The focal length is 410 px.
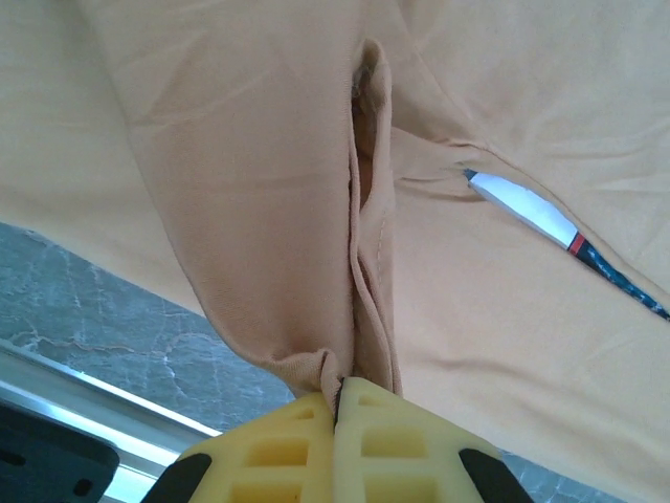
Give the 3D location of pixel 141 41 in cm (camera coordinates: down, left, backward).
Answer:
(-6.3, 5.6, -12.1)

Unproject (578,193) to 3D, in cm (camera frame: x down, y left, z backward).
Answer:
(-2.5, -10.5, -17.2)

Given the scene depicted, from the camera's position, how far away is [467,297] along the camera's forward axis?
18.8 centimetres

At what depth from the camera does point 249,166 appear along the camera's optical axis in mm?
127

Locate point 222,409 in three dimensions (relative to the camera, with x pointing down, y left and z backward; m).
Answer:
(0.074, 0.051, -0.194)

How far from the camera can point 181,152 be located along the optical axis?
12.5 centimetres

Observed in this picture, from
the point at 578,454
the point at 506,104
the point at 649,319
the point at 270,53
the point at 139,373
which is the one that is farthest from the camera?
the point at 578,454

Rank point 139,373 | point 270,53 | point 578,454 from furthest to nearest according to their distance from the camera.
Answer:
point 578,454
point 139,373
point 270,53

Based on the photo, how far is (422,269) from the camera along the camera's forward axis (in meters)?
0.181

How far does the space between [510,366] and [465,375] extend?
23mm

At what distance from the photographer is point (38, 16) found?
0.135m

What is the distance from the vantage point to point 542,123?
156 millimetres

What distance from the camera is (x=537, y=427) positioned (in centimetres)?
22.0

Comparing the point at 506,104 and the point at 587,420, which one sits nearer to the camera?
the point at 506,104

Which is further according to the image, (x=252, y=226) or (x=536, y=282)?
(x=536, y=282)

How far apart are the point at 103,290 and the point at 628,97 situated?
0.224 metres

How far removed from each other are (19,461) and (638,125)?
297mm

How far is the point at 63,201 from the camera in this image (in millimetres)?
155

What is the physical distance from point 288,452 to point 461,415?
17.0cm

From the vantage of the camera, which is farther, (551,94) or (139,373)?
(139,373)

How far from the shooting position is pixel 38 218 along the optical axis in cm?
15.6

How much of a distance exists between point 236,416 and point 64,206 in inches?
4.65

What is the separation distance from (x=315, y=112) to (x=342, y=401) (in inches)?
3.39
